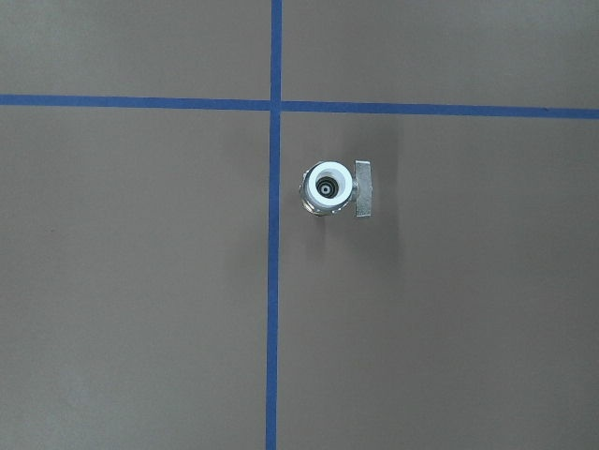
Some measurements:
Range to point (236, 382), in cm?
41.5 centimetres

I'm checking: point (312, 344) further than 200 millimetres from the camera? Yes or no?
yes

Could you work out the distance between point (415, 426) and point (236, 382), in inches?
7.0 inches

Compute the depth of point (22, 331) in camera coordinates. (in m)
0.409 metres

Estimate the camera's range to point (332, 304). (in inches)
16.6 inches

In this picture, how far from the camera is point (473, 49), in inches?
16.9 inches

